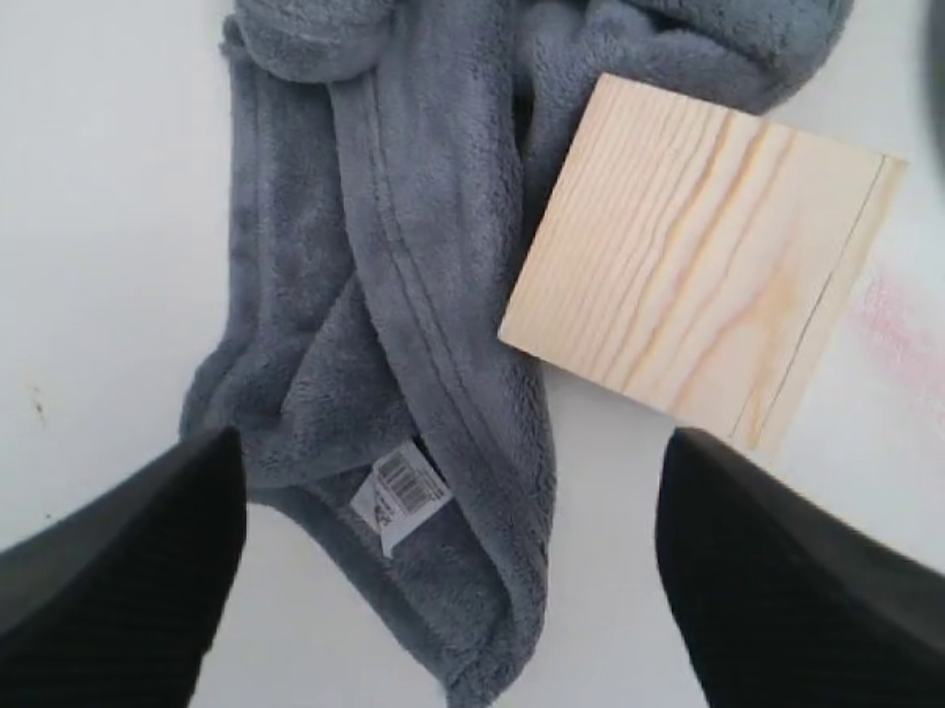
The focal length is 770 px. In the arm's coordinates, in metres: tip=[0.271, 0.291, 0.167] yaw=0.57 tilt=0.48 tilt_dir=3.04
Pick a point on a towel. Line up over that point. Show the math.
Towel: pixel (413, 93)
Spot straight below the gripper: (620, 371)
Offset right in the picture ≈ -0.068 m
Offset up in the picture ≈ 0.097 m
Picture right, in the arm's axes = (cos(yaw), sin(yaw)) = (cos(0.57), sin(0.57)) = (0.842, 0.540)
Picture up, in the arm's axes = (-sin(yaw), cos(yaw)) = (-0.540, 0.842)
Move = offset right × picture right + offset up × picture up = -0.068 × (0.842, 0.540) + 0.097 × (-0.540, 0.842) = (-0.110, 0.045) m
New position = tip + move = (0.271, 0.291) + (-0.110, 0.045) = (0.161, 0.336) m
Distance to move = √((-0.110)² + 0.045²) = 0.119 m
Lined up already (within 0.02 m)? 0.119 ≥ 0.02, so no
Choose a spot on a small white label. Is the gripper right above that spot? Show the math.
Small white label: pixel (402, 493)
Spot straight below the gripper: (620, 371)
Offset right in the picture ≈ -0.081 m
Offset up in the picture ≈ -0.054 m
Picture right, in the arm's axes = (cos(yaw), sin(yaw)) = (cos(0.57), sin(0.57)) = (0.842, 0.540)
Picture up, in the arm's axes = (-sin(yaw), cos(yaw)) = (-0.540, 0.842)
Move = offset right × picture right + offset up × picture up = -0.081 × (0.842, 0.540) + (-0.054) × (-0.540, 0.842) = (-0.039, -0.089) m
New position = tip + move = (0.271, 0.291) + (-0.039, -0.089) = (0.232, 0.202) m
Distance to move = √((-0.039)² + (-0.089)²) = 0.097 m
Lined up (within 0.02 m)? 0.097 ≥ 0.02, so no
